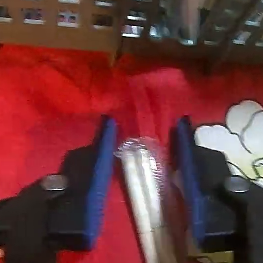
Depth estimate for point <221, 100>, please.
13.8 centimetres
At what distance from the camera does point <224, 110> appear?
13.6 centimetres
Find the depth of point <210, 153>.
9.9 centimetres
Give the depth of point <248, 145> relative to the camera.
13.2 centimetres
